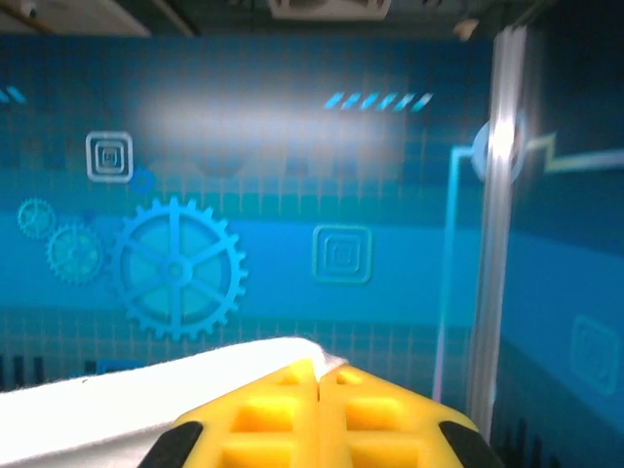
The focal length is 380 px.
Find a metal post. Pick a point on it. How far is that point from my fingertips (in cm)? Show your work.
Where the fingertips would meet: at (319, 379), depth ≈ 9.3 cm
Metal post: at (510, 43), depth ≈ 63.8 cm
Ahead = object depth - fingertip depth = 63.8 - 9.3 = 54.5 cm
Right of the fingertips ≈ 33.1 cm
Down from the fingertips ≈ -36.4 cm
Straight-line distance = sqrt(ahead^2 + right^2 + down^2) = sqrt(54.5^2 + 33.1^2 + (-36.4)^2) = 73.4 cm
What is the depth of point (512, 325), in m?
0.65
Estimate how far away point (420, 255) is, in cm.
72.3
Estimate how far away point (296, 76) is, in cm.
69.1
